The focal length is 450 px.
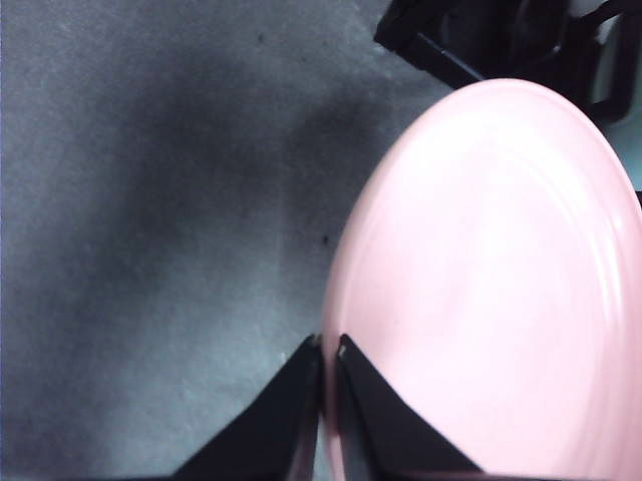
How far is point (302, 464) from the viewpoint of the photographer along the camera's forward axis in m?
0.09

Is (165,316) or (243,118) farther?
(243,118)

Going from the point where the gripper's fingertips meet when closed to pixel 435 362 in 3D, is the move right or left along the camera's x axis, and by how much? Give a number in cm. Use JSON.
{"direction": "right", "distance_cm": 3.7}

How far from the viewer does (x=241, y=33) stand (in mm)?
259

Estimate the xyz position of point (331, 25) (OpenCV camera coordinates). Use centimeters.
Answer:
(0.2, -13.6, 28.8)

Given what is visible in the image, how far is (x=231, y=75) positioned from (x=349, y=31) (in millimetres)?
89

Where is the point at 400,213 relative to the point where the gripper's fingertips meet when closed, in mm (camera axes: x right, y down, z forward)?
(25, -39, 39)

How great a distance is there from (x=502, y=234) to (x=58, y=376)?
20.8 cm

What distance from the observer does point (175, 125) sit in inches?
9.41

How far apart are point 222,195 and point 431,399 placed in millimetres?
152

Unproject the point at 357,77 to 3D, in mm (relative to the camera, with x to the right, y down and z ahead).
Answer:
(19, -106, 295)

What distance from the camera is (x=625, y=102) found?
0.31 m

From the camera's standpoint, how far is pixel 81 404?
0.21m

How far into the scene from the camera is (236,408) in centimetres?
24.8

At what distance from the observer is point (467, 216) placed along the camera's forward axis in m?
0.18

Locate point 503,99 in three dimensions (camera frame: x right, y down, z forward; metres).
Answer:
(0.070, -0.057, 0.183)

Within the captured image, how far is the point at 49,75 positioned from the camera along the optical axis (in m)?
0.21

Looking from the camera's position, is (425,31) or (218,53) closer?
(218,53)

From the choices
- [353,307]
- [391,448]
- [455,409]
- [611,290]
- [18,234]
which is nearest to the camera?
[391,448]

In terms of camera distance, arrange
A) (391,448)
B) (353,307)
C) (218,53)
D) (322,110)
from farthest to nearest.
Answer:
(322,110)
(218,53)
(353,307)
(391,448)

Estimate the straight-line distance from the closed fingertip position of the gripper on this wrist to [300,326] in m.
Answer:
0.15

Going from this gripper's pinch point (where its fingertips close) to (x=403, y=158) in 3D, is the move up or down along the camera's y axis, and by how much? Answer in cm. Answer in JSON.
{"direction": "up", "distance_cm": 5.9}

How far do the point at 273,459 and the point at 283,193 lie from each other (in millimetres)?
206

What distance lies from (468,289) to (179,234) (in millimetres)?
147

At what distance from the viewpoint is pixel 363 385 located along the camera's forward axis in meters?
0.09

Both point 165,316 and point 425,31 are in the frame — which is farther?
point 425,31
